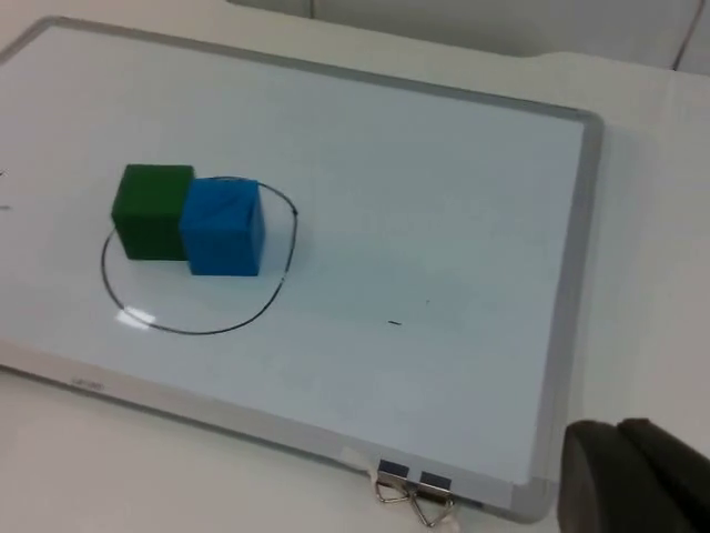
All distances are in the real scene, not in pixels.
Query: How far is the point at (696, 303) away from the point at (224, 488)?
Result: 34.0 centimeters
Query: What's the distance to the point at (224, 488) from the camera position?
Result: 38.8 centimeters
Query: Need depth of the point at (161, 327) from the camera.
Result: 45.7 centimeters
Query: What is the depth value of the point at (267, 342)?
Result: 44.8 centimeters
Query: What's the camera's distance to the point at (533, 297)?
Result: 47.4 centimeters
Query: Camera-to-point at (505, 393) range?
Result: 42.3 centimeters
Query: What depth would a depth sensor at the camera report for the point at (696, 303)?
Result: 47.5 centimeters
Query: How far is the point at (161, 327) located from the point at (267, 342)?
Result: 7.4 centimeters
